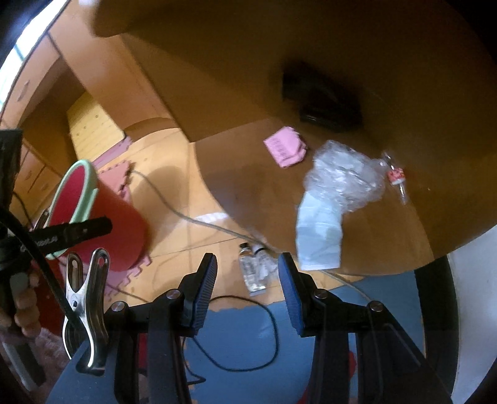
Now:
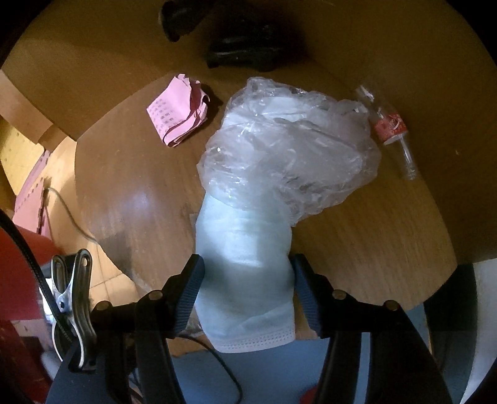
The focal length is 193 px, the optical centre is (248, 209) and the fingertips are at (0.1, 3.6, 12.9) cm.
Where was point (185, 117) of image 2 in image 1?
[293, 154]
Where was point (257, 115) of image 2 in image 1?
[331, 162]
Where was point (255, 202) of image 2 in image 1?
[328, 201]
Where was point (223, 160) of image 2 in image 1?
[316, 181]
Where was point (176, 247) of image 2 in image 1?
[284, 217]
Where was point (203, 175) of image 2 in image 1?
[306, 186]
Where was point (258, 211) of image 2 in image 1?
[328, 204]
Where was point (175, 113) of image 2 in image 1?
[287, 150]
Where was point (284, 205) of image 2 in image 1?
[339, 204]
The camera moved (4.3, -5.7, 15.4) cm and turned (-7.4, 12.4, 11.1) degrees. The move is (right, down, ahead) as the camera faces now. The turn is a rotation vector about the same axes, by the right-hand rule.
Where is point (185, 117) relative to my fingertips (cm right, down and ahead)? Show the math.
Same point in image 1: (293, 154)
Lens distortion: too large to triangulate
Depth ≈ 15.3 cm
Right of the camera ≈ -5.7 cm
Down from the camera ≈ -8.2 cm
From the fingertips = (right, down, depth) - fingertips = (-5.7, -8.2, 15.3) - (0.1, 3.6, 12.9) = (-5.8, -11.8, 2.4) cm
Between the fingers? no
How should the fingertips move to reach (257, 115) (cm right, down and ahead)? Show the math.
Same point in image 1: (331, 162)
Lens distortion: too large to triangulate
Depth ≈ 13.4 cm
Right of the camera ≈ 0.7 cm
Down from the camera ≈ -7.1 cm
From the fingertips = (right, down, depth) - fingertips = (0.7, -7.1, 13.4) - (0.1, 3.6, 12.9) = (0.6, -10.7, 0.5) cm
Between the fingers? no
